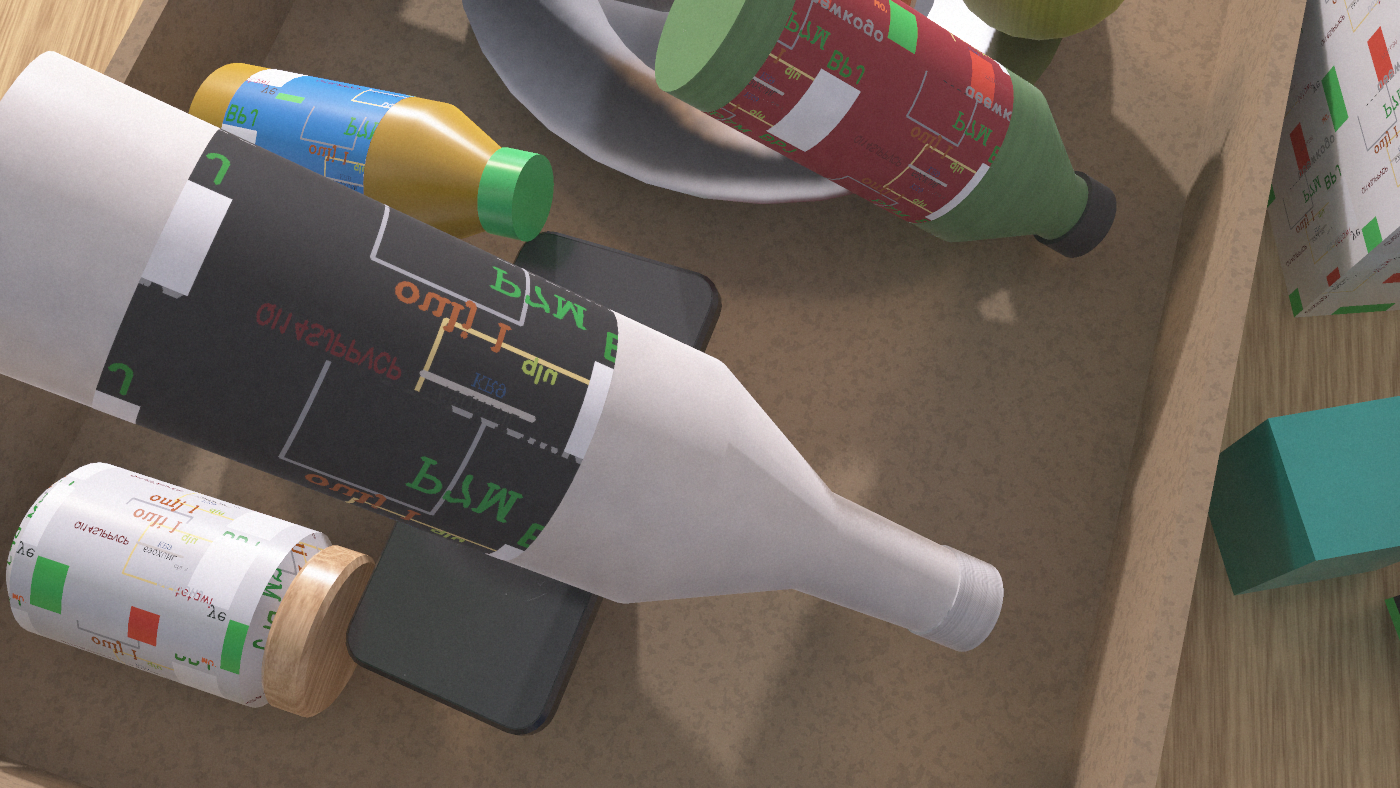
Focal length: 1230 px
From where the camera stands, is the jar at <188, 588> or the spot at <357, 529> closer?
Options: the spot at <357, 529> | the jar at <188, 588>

the jar at <188, 588>

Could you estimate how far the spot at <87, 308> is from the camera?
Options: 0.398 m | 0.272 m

0.272 m

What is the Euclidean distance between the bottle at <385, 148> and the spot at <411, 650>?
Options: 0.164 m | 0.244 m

0.164 m

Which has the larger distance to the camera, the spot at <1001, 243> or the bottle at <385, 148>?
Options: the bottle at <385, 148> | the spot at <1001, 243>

the spot at <1001, 243>

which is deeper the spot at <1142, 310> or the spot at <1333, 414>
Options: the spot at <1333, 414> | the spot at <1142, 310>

the spot at <1142, 310>

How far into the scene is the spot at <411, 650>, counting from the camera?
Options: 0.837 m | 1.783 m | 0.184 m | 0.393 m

0.393 m

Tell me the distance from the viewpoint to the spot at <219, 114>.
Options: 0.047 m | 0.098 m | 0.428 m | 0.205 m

0.428 m

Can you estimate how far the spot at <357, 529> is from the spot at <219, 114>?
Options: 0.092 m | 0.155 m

0.155 m

